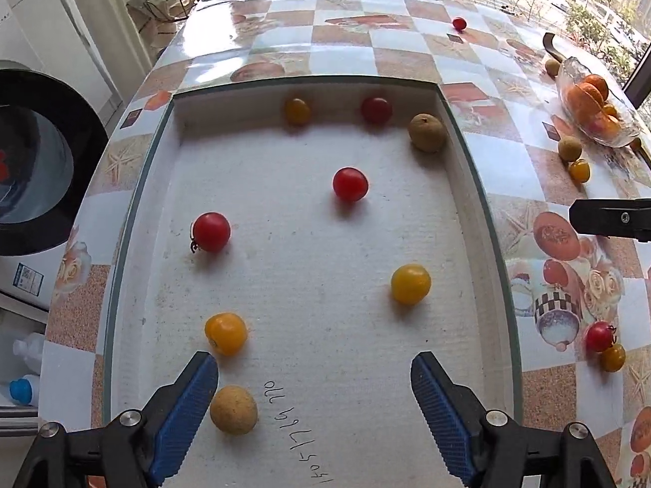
Operator: If this photo were flipped horizontally, which side would the yellow tomato at (226, 332) be on, left or right?
Robot: right
Operator: A scan reads the image's pixels row by row starting from the top. Which does it reach first, the red tomato at (210, 228) or the yellow tomato at (226, 332)?
Robot: the red tomato
Operator: Tearing strips off a print of this image starting at its bottom, which of the red tomato at (210, 228) or the yellow tomato at (226, 332) is torn away first?
Robot: the yellow tomato
